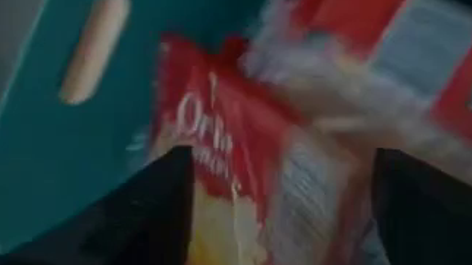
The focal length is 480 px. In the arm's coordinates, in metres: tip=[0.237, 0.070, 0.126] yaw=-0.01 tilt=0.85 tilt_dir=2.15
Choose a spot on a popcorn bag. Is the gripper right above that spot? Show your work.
Popcorn bag: at (279, 180)
Spot straight below the gripper: (349, 188)
Gap right in the image ≈ -0.023 m
Gap up in the image ≈ 0.004 m
Image right, in the arm's axes = (cos(yaw), sin(yaw)) = (cos(-0.01), sin(-0.01)) = (1.000, -0.010)
Image up, in the arm's axes = (-sin(yaw), cos(yaw)) = (0.010, 1.000)
Move = gap right · image right + gap up · image up = -0.023 · (1.000, -0.010) + 0.004 · (0.010, 1.000) = (-0.023, 0.004) m
Target = tip + move = (0.237, 0.070) + (-0.023, 0.004) = (0.214, 0.074) m
Distance to move = √((-0.023)² + 0.004²) = 0.023 m
Lined up (within 0.02 m)? 0.023 ≥ 0.02, so no
